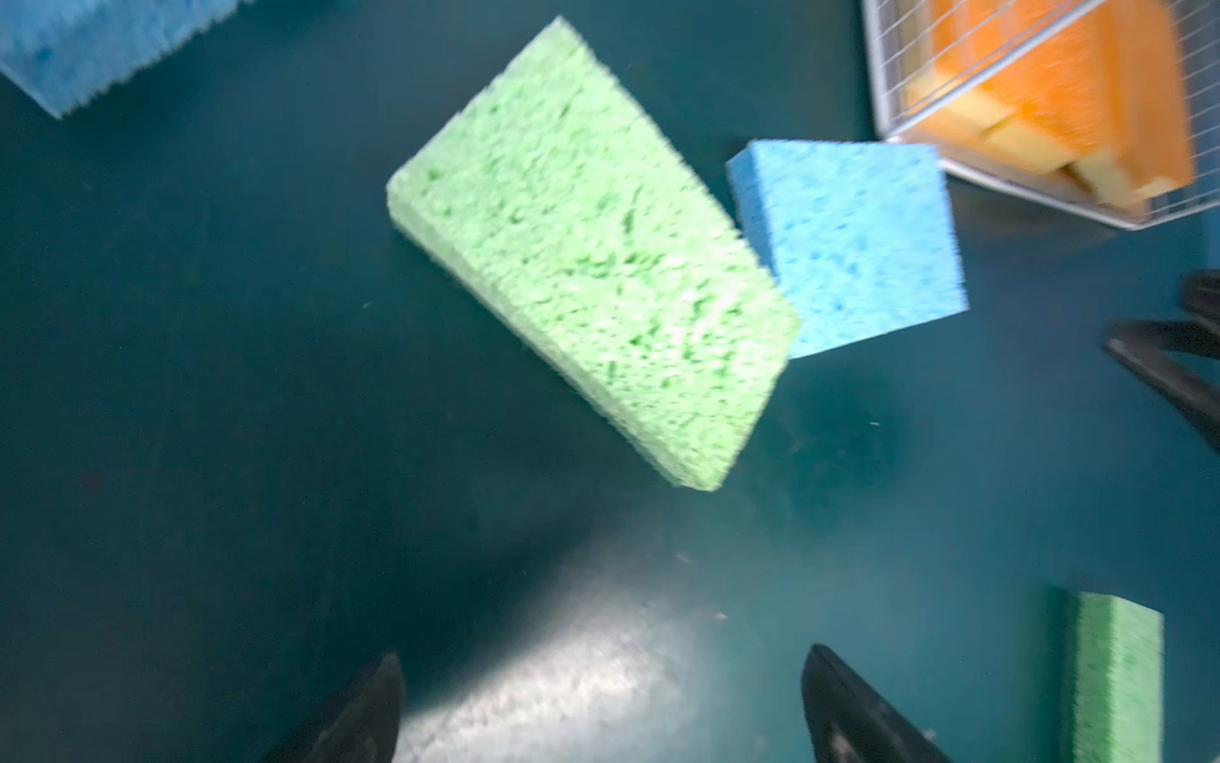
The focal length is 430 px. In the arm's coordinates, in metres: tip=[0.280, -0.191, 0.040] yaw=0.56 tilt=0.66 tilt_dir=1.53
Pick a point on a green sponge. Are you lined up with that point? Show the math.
Green sponge: at (595, 258)
Where the gripper would land if lowered vertically: (551, 609)
Gap right in the picture ≈ 0.005 m
Gap up in the picture ≈ 0.091 m
Picture right, in the arm's axes = (cos(yaw), sin(yaw)) = (cos(0.56), sin(0.56)) = (0.847, 0.531)
Picture up, in the arm's axes = (-sin(yaw), cos(yaw)) = (-0.531, 0.847)
Move = gap right × picture right + gap up × picture up = 0.005 × (0.847, 0.531) + 0.091 × (-0.531, 0.847) = (-0.044, 0.080) m
Goal = tip + move = (0.280, -0.191) + (-0.044, 0.080) = (0.236, -0.111) m
Distance to move = √((-0.044)² + 0.080²) = 0.091 m
Lined up (within 0.02 m)? 0.091 ≥ 0.02, so no
